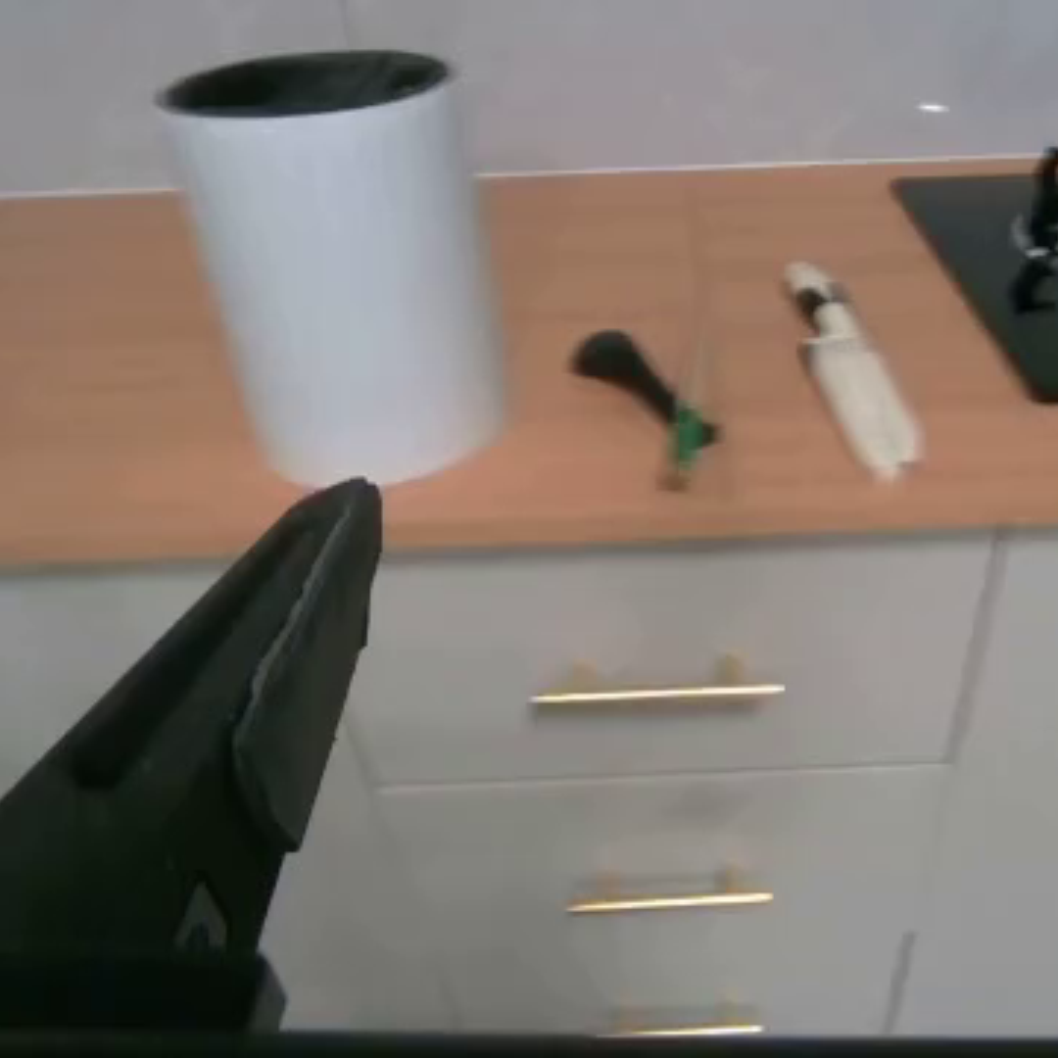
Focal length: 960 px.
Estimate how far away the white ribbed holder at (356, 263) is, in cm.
39.9
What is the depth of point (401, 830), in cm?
57.7
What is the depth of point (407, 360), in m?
0.414
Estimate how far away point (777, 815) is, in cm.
57.7
